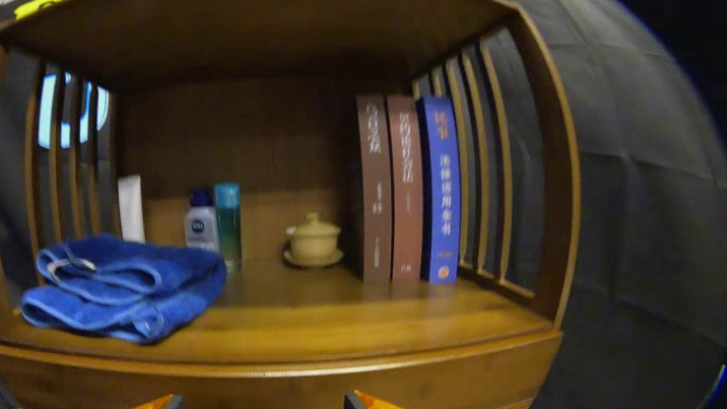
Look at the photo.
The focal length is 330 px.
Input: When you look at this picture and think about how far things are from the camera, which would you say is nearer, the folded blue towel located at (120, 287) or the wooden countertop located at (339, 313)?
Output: the folded blue towel
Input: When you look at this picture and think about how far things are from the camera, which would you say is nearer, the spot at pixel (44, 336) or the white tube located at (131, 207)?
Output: the spot at pixel (44, 336)
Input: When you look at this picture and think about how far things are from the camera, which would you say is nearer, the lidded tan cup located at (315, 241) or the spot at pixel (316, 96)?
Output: the lidded tan cup located at (315, 241)
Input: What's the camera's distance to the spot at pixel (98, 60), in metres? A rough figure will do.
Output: 0.31 m
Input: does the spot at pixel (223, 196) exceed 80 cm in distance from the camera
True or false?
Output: false
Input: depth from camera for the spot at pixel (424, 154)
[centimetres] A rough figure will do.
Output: 42 cm
